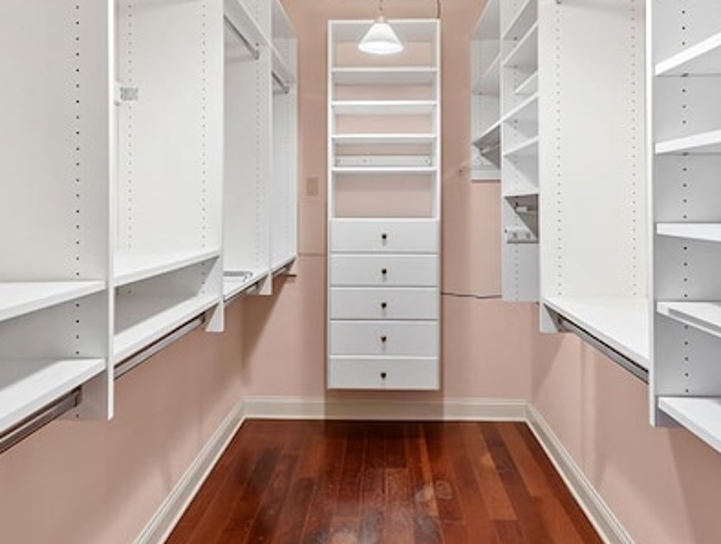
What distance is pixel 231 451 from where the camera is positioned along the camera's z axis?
126 inches

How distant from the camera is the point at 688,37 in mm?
1154

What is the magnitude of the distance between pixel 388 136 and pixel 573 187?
1461mm

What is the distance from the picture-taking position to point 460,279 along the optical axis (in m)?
3.65

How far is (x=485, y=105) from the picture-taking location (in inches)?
138

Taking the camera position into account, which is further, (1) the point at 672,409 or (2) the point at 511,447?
(2) the point at 511,447

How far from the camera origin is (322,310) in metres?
3.70

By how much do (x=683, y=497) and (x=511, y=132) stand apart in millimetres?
1624

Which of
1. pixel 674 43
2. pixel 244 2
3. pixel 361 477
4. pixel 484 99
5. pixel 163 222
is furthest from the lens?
pixel 484 99

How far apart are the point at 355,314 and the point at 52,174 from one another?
224cm

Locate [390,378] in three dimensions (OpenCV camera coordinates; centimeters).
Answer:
(17, 57, 331)

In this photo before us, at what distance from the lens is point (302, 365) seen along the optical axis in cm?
370

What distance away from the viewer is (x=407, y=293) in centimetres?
328

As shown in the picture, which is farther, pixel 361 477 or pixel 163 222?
pixel 361 477

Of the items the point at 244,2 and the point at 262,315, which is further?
the point at 262,315

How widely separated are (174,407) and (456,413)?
1784 millimetres

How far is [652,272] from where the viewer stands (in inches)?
48.0

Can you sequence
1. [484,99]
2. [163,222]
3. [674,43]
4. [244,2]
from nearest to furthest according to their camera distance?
[674,43] < [163,222] < [244,2] < [484,99]

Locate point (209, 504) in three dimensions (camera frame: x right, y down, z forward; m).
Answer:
(-0.63, 0.96, 2.62)

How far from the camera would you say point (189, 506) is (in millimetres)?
2601

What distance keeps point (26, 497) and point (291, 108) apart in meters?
2.50

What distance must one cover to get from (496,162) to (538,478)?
1.75 metres

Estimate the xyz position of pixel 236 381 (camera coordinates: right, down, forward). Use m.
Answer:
(-0.72, 0.63, 3.61)
